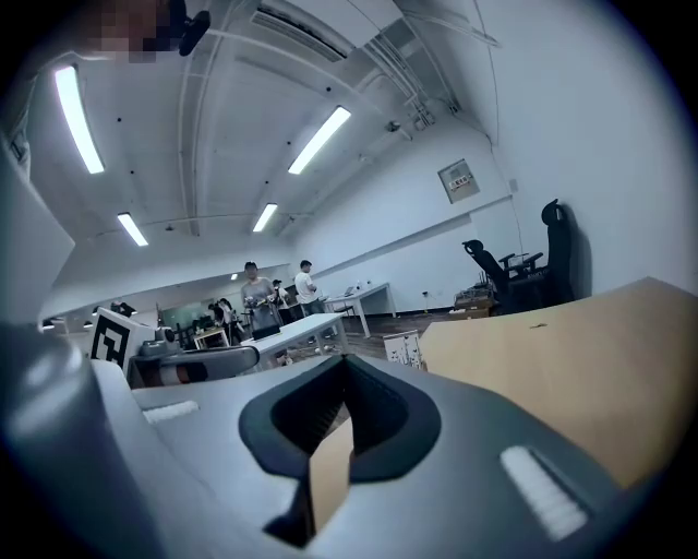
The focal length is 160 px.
> What's the length of the vector from pixel (362,128) to pixel (274,257)? Answer in meters. Leave out the unit.
4.11
> What's the length of the vector from pixel (397,150) to pixel (338,222)? Answer in meters. Leave out the unit.
1.92
> What's the length of the vector from pixel (467,186) to pixel (444,242)? Answer in meters. Leave out the unit.
0.91
> Estimate the distance from the camera to pixel (432,150). Answer in meters. Leave out the unit.
2.03
> What's the depth to pixel (444,242)? Answer in meters. Leave out the unit.
2.35
> distance from camera to pixel (397,150)? Answer in meters. Leave out the unit.
2.39
> What is the distance between the camera and pixel (338,222)? Answer in meters. Leave out the unit.
3.70
> How far away does pixel (467,186) sit from the point where this was shot? Answer in meters. Leave out the unit.
1.86
